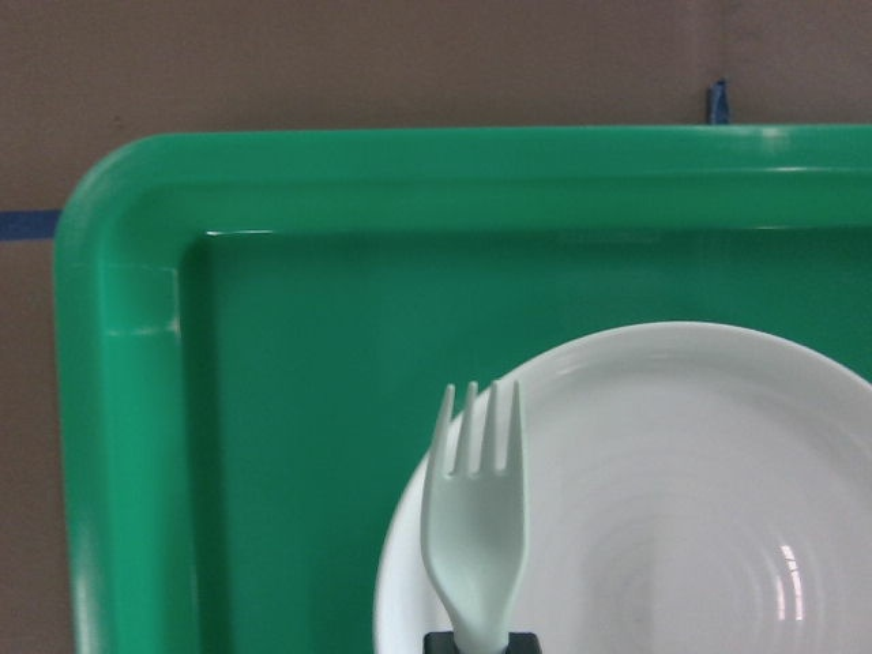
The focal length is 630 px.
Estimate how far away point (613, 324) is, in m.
0.207
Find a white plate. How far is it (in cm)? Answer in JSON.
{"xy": [709, 491], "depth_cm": 20.6}
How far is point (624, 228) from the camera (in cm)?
20.5
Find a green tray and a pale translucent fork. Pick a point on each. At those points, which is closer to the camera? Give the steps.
Green tray: pixel (271, 410), depth ≈ 20.7 cm
Pale translucent fork: pixel (473, 511), depth ≈ 14.7 cm
Comparison: 14.7 < 20.7
Answer: pale translucent fork
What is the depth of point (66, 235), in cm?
17.7
